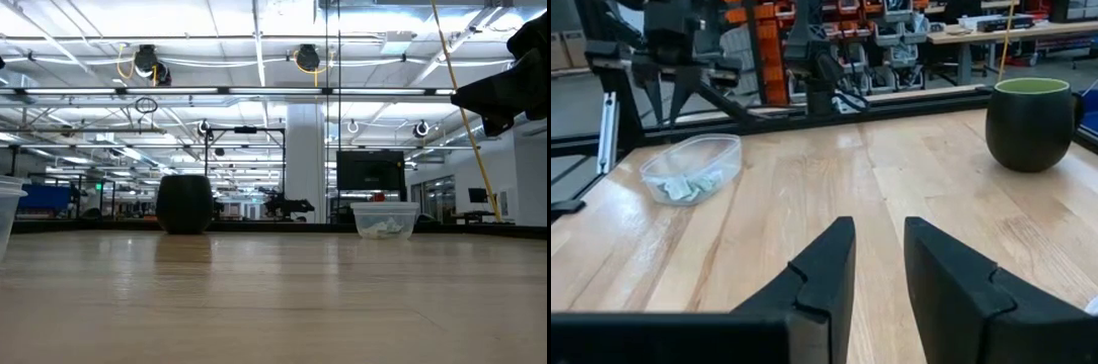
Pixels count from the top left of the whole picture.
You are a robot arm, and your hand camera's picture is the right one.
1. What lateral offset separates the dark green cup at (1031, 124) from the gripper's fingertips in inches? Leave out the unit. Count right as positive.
8.4
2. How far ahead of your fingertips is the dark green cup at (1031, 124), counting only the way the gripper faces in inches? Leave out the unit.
13.9
